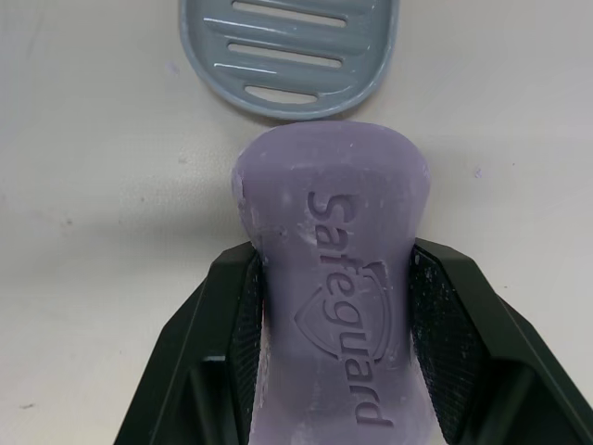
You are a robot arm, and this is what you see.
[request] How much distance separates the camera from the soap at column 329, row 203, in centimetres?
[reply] 7.8 centimetres or so.
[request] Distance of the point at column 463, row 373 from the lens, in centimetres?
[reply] Estimated at 6.3 centimetres.
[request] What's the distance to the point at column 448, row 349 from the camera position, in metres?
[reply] 0.069 metres, roughly.
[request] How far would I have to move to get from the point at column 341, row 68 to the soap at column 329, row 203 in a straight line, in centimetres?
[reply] Around 4.2 centimetres, point to point.
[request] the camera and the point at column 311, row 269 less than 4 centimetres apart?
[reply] no
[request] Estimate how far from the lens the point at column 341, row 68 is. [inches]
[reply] I'd estimate 3.8 inches.
